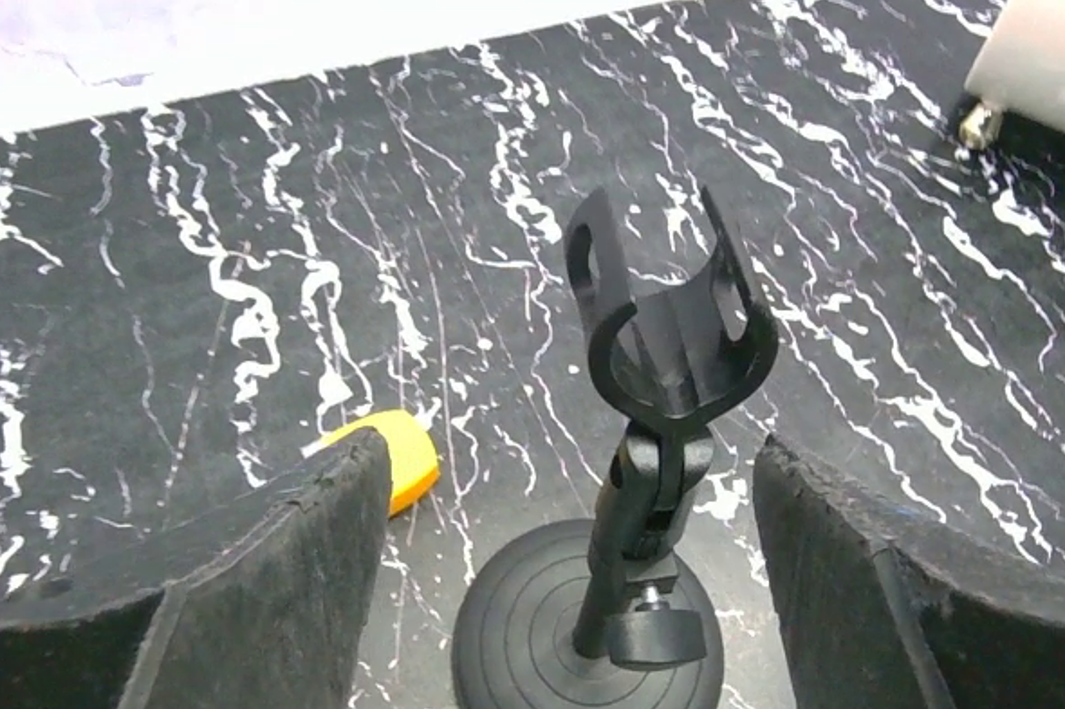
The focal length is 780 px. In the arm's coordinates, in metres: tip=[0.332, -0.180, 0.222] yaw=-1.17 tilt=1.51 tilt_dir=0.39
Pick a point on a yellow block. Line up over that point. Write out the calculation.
Yellow block: at (412, 453)
Where the gripper would land: (523, 697)
Offset right in the picture ≈ -0.055 m
Offset up in the picture ≈ 0.098 m
Picture right, in the arm's axes = (cos(yaw), sin(yaw)) = (cos(-1.17), sin(-1.17)) = (0.390, -0.921)
Picture up, in the arm's axes = (-sin(yaw), cos(yaw)) = (0.921, 0.390)
Move = offset right · picture right + offset up · picture up = -0.055 · (0.390, -0.921) + 0.098 · (0.921, 0.390) = (0.069, 0.089) m
New position = tip + move = (0.332, -0.180) + (0.069, 0.089) = (0.401, -0.091) m
Length of the move = √(0.069² + 0.089²) = 0.113 m
Already lined up (within 0.02 m)? 0.113 ≥ 0.02, so no
